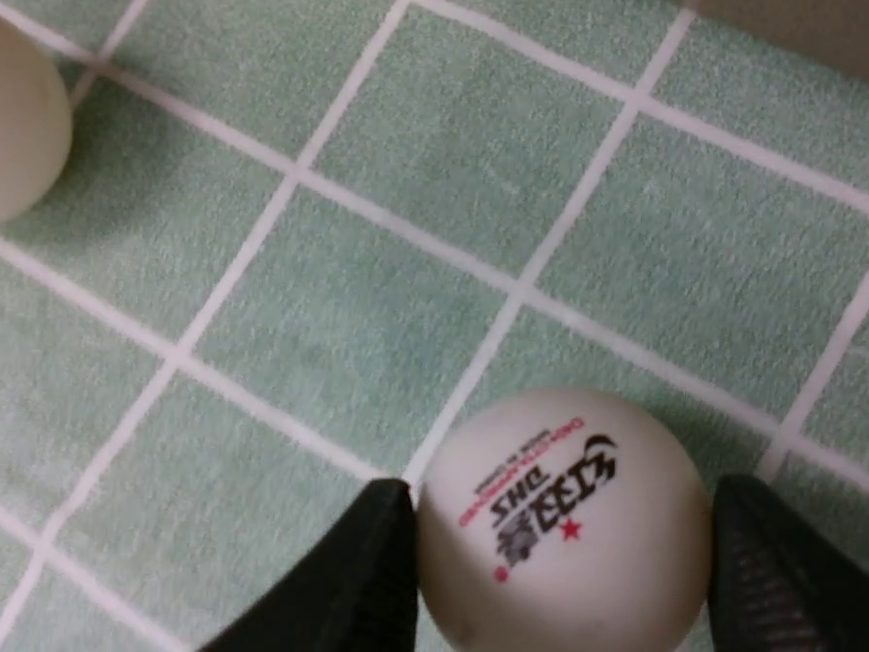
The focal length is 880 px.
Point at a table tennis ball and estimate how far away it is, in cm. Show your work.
Pixel: (563, 502)
Endpoints: (418, 519), (709, 519)
Apparent span = 709 − 418 = 291 px
Actual span ≈ 3.6 cm
Distance = focal length × actual span / apparent span = 880 × 3.6 / 291 = 10.9 cm
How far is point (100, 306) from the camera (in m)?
0.16
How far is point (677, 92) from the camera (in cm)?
14.9
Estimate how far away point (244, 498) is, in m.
0.15
